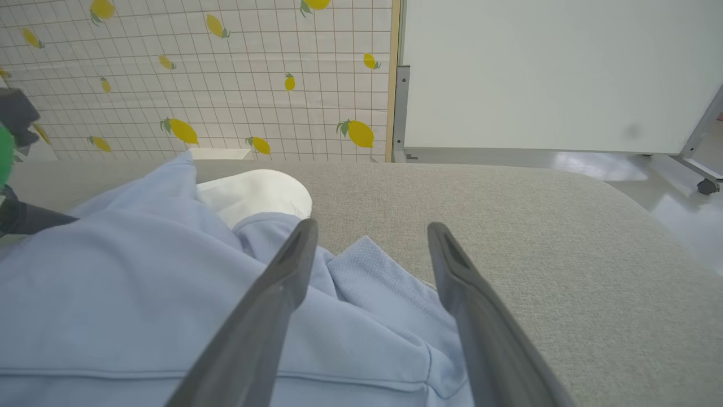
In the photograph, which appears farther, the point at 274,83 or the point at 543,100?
the point at 543,100

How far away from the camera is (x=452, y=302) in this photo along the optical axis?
0.08 m

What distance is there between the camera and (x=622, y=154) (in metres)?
1.09

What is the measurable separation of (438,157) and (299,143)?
0.54 metres

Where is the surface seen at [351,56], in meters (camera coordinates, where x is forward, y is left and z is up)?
(0.753, 0.031, 0.397)

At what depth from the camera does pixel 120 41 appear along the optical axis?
2.471ft

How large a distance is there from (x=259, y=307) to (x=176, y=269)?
0.15 metres

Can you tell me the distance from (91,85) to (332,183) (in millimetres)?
1000

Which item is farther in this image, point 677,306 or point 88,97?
point 88,97

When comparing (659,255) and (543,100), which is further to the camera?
(543,100)

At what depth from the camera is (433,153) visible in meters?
1.11

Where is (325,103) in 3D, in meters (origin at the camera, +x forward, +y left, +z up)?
(0.833, 0.113, 0.296)

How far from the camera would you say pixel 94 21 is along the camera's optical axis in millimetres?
722

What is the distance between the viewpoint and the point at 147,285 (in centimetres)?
17.9

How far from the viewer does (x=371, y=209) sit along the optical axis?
0.31 m

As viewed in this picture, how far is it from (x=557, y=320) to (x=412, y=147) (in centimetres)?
94.1

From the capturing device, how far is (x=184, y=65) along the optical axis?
787 mm
